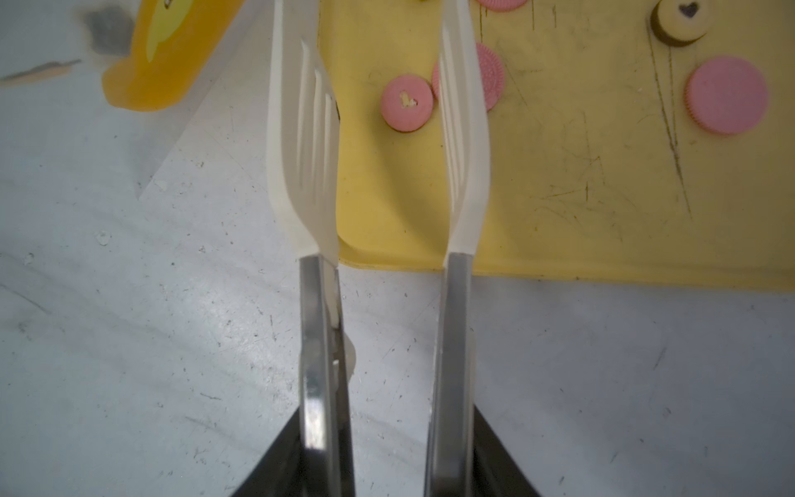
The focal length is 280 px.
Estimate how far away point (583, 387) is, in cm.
15.7
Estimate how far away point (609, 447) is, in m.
0.15
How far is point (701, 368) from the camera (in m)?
0.16
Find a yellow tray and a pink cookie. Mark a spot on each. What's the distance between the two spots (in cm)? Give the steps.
Yellow tray: at (627, 197), depth ≈ 16.3 cm
Pink cookie: at (407, 97), depth ≈ 16.5 cm
Difference in the image plane ≈ 14.1 cm
Depth difference = 16.5 − 16.3 = 0.2 cm
Straight-line distance = √(difference in the image plane² + depth difference²) = √(14.1² + 0.2²) = 14.1 cm
